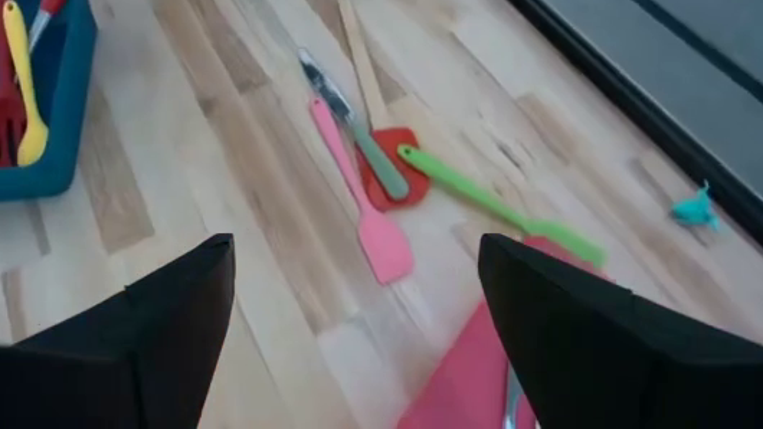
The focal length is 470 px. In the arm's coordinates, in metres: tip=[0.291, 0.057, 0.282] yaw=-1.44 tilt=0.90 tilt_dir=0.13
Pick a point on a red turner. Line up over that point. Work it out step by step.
Red turner: at (415, 183)
Going straight down, the gripper lands at: (333, 391)
Offset right in the image: about 0.082 m
Offset up in the image: about 0.182 m
Image right, in the arm's axes = (cos(yaw), sin(yaw)) = (cos(-1.44), sin(-1.44)) = (0.130, -0.991)
Image up, in the arm's axes = (-sin(yaw), cos(yaw)) = (0.991, 0.130)
Move = offset right * image right + offset up * image up = 0.082 * (0.130, -0.991) + 0.182 * (0.991, 0.130) = (0.191, -0.058) m
Goal = tip + move = (0.291, 0.057) + (0.191, -0.058) = (0.482, -0.001) m
Length of the move = sqrt(0.191^2 + (-0.058)^2) = 0.200 m
Lined up to begin with (within 0.02 m)? 0.200 >= 0.02, so no
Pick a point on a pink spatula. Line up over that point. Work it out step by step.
Pink spatula: at (385, 249)
Going straight down, the gripper lands at: (333, 391)
Offset right in the image: about 0.048 m
Offset up in the image: about 0.116 m
Image right, in the arm's axes = (cos(yaw), sin(yaw)) = (cos(-1.44), sin(-1.44)) = (0.130, -0.991)
Image up, in the arm's axes = (-sin(yaw), cos(yaw)) = (0.991, 0.130)
Move = offset right * image right + offset up * image up = 0.048 * (0.130, -0.991) + 0.116 * (0.991, 0.130) = (0.121, -0.032) m
Goal = tip + move = (0.291, 0.057) + (0.121, -0.032) = (0.412, 0.025) m
Length of the move = sqrt(0.121^2 + (-0.032)^2) = 0.125 m
Lined up to begin with (within 0.02 m)? 0.125 >= 0.02, so no
